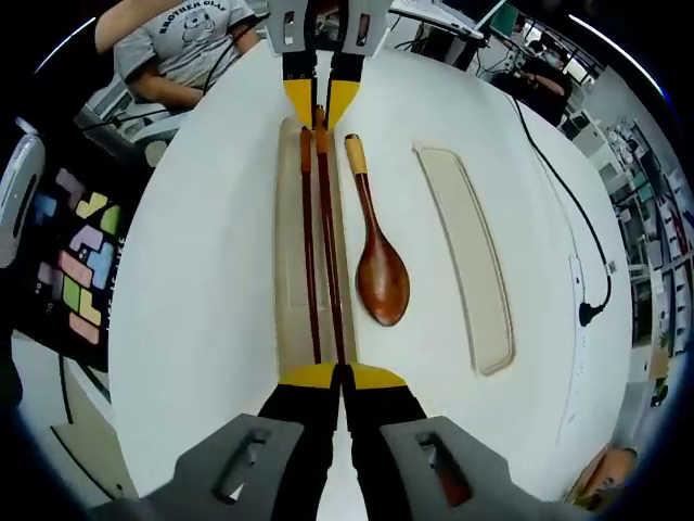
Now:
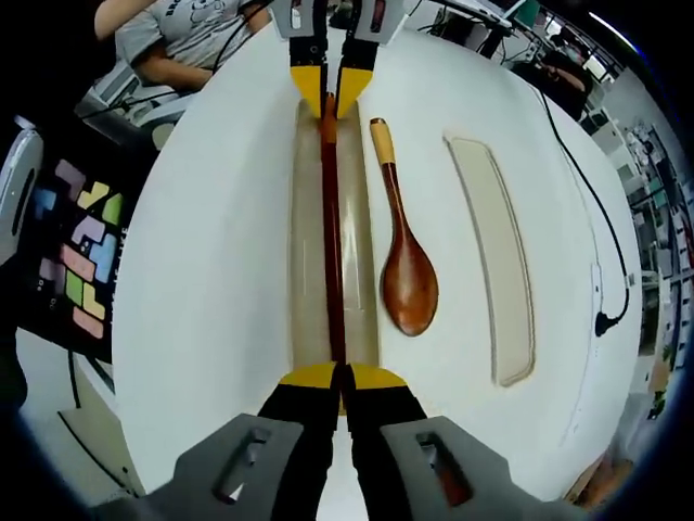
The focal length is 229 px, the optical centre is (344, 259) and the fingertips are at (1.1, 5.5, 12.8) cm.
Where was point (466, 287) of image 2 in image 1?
[437, 281]
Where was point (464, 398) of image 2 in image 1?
[445, 387]
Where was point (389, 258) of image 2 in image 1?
[363, 257]
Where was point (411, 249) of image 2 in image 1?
[383, 248]
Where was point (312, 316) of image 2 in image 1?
[295, 315]
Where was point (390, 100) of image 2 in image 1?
[366, 117]
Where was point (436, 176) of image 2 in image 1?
[405, 183]
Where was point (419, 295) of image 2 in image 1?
[391, 289]
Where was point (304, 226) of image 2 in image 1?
[287, 232]
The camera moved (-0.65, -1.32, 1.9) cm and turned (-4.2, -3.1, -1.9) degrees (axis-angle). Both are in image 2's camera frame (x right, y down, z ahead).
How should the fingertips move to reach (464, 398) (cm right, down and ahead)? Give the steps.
In image 1: (445, 387)
Lens distortion: too large to triangulate
Estimated depth ≈ 13.7 cm
Right of the camera ≈ 9.4 cm
Down from the camera ≈ 11.0 cm
From the fingertips = (right, down, depth) - fingertips = (9.4, 11.0, 13.7) - (1.1, 5.5, 12.8) = (8.3, 5.5, 0.9) cm
Between the fingers? no
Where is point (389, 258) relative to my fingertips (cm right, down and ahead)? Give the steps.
In image 1: (363, 257)
Lens distortion: small
Without the rotation = (363, 257) rotated by (4.2, 3.1, 1.9) degrees = (376, 241)
Disparity in y = 241 - 258 = -17 px
Pixels from centre = 241 - 259 = -18 px
Depth = (focal length * move down - pixels from centre * move ahead) / disparity = (229 * (-1.32) - (-18) * 1.9) / (-17) = (-302.28 - (-34.2)) / (-17) = -268.08 / (-17) = 15.8 cm
Right of the camera = (x - centre x) * depth / focal length = (389 - 344) * 15.8 / 229 = 3.1 cm
Down from the camera = (y - centre y) * depth / focal length = (258 - 259) * 15.8 / 229 = -0.1 cm
From the fingertips = (right, down, depth) - fingertips = (3.1, -0.1, 15.8) - (1.1, 5.5, 12.8) = (2.0, -5.6, 3.0) cm
Between the fingers? no
